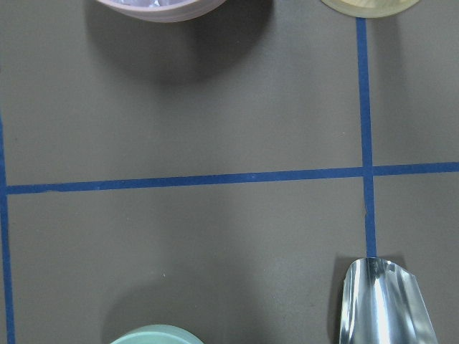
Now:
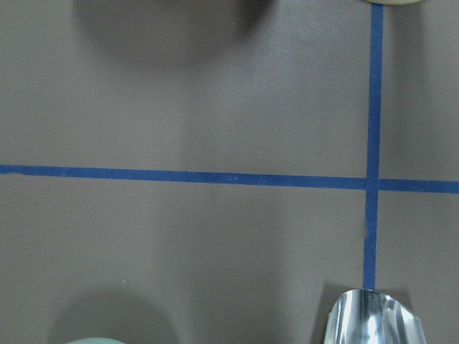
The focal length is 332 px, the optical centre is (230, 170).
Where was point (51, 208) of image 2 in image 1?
[90, 219]
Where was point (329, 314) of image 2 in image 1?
[343, 281]
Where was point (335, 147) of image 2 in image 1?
[335, 143]
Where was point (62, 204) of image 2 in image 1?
[99, 215]
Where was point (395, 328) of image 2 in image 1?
[396, 285]
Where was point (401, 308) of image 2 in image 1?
[400, 269]
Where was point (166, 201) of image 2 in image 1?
[194, 203]
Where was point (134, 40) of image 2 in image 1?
[149, 62]
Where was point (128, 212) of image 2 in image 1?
[161, 215]
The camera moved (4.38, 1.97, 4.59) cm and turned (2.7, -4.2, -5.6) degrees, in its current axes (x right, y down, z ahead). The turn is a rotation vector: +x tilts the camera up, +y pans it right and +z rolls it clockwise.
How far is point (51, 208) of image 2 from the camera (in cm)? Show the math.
Match in image 1: (90, 219)
Lens distortion: small
With the camera's turn undone = (90, 219) rotated by (-2.7, 4.2, 5.6) degrees = (112, 221)
Disparity in x = 112 - 51 = 61 px
Pixels from centre = 112 - 230 = -118 px
Depth = (focal length × move right - pixels from centre × move ahead) / disparity = (332 × 4.38 - (-118) × 4.59) / 61 = (1454.16 - (-541.62)) / 61 = 1995.78 / 61 = 32.7 cm
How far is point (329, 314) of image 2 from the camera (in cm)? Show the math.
Match in image 1: (343, 281)
Lens distortion: small
With the camera's turn undone = (343, 281) rotated by (-2.7, 4.2, 5.6) degrees = (360, 314)
Disparity in x = 360 - 329 = 31 px
Pixels from centre = 360 - 230 = 130 px
Depth = (focal length × move right - pixels from centre × move ahead) / disparity = (332 × 4.38 - 130 × 4.59) / 31 = (1454.16 - 596.7) / 31 = 857.46 / 31 = 27.7 cm
